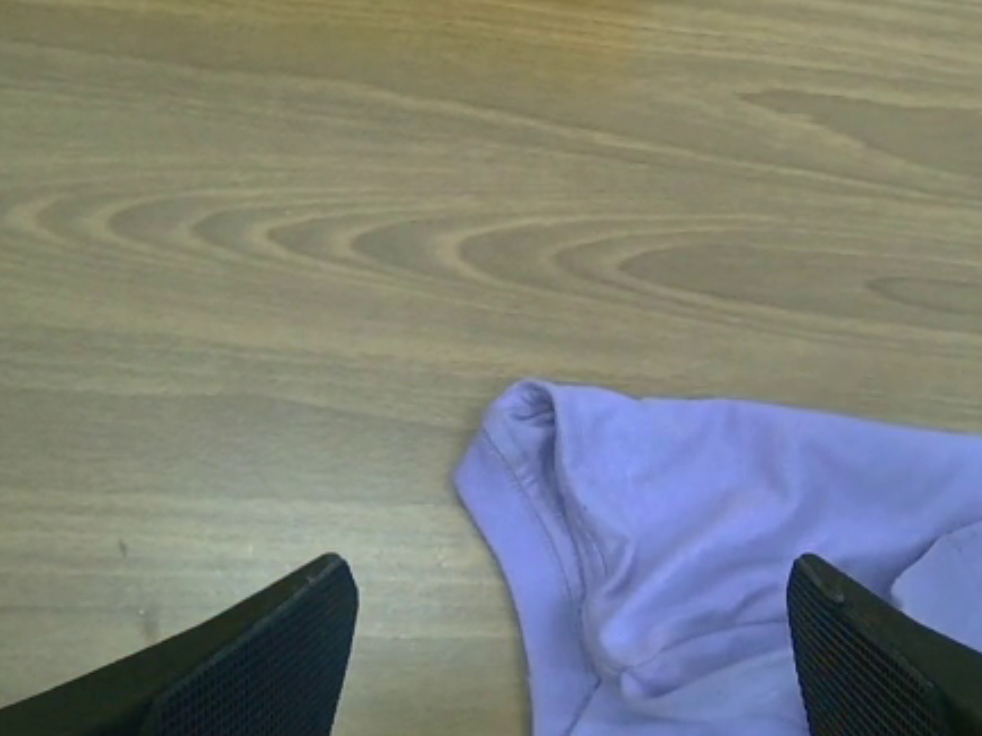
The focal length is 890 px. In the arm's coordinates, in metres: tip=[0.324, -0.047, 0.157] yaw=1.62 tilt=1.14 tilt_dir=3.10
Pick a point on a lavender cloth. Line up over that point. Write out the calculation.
Lavender cloth: pixel (646, 523)
Spot straight below the gripper: (499, 633)
Gap right in the image ≈ 0.045 m
Gap up in the image ≈ 0.034 m
Image right, in the arm's axes = (cos(yaw), sin(yaw)) = (cos(1.62), sin(1.62)) = (-0.049, 0.999)
Image up, in the arm's axes = (-sin(yaw), cos(yaw)) = (-0.999, -0.049)
Move = gap right × image right + gap up × image up = 0.045 × (-0.049, 0.999) + 0.034 × (-0.999, -0.049) = (-0.036, 0.043) m
New position = tip + move = (0.324, -0.047) + (-0.036, 0.043) = (0.288, -0.004) m
Distance to move = √((-0.036)² + 0.043²) = 0.056 m
Lined up already (within 0.02 m)? 0.056 ≥ 0.02, so no
